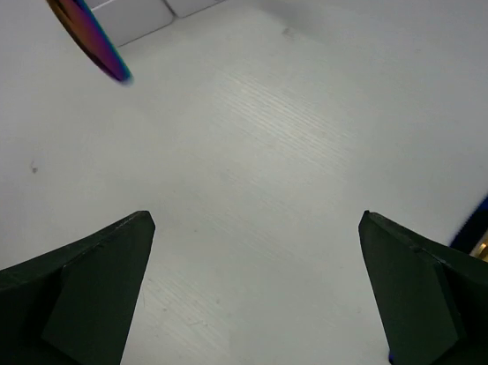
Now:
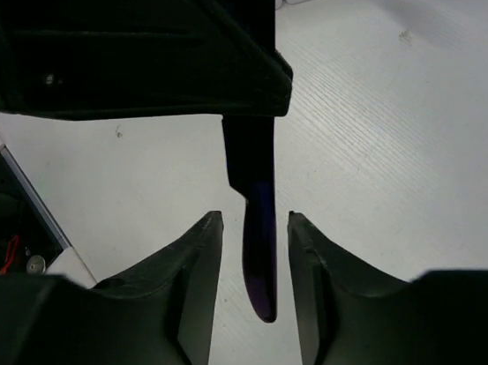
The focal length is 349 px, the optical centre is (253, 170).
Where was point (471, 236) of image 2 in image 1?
[371, 202]
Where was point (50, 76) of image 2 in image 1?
moved
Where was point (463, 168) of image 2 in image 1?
[355, 143]
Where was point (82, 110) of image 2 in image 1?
moved
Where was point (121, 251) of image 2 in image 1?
hidden
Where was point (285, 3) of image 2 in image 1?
[176, 17]
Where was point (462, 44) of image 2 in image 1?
[336, 33]
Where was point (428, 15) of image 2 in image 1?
[304, 11]
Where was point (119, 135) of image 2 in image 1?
[35, 170]
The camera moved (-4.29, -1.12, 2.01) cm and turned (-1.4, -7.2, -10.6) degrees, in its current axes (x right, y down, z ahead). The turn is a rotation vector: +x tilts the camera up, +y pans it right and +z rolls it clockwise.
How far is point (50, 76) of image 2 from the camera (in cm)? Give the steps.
Match in image 1: it moved, so can't triangulate
Estimated depth ≈ 9.9 cm
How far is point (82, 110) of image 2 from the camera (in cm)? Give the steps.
Match in image 1: it moved, so can't triangulate
Estimated depth ≈ 10.2 cm
